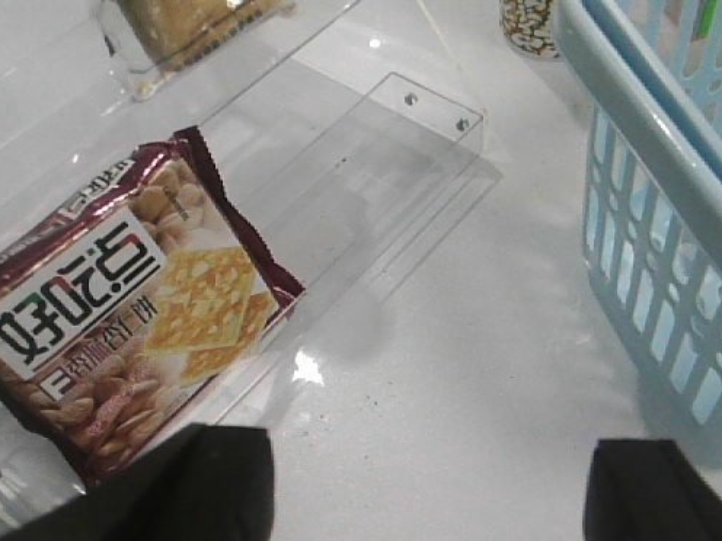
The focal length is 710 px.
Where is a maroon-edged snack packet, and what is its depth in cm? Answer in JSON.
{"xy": [143, 287], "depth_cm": 33.1}
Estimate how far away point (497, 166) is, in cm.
49.0
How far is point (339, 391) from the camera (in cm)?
40.1
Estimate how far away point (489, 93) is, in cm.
52.8
